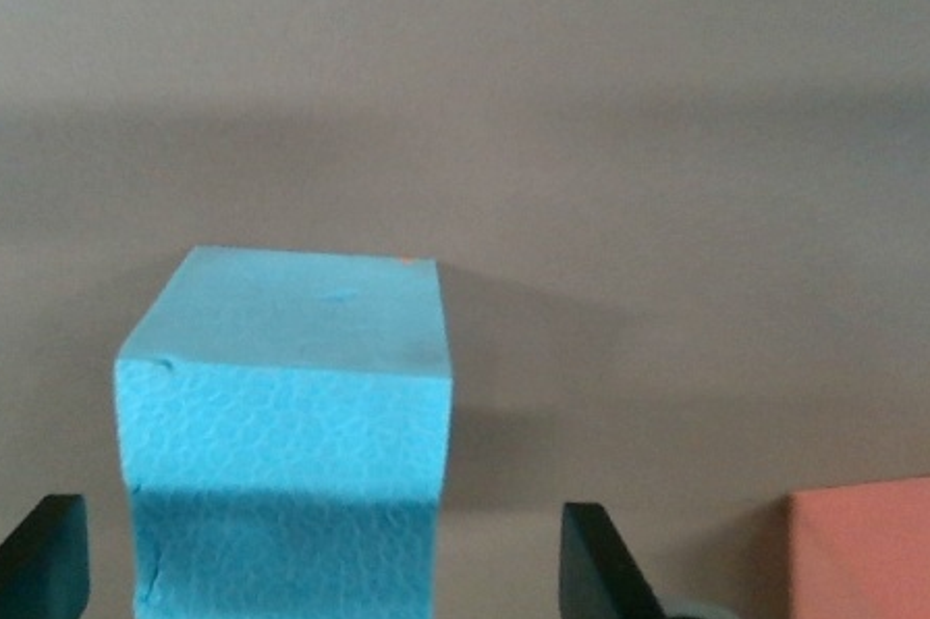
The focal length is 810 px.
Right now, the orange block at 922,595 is 0.132 meters from the gripper tips.
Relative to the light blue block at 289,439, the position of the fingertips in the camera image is lower.
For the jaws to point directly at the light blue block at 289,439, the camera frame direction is up.
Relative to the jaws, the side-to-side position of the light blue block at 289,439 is 0.005 meters to the left.
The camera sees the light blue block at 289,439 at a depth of 0.139 meters.
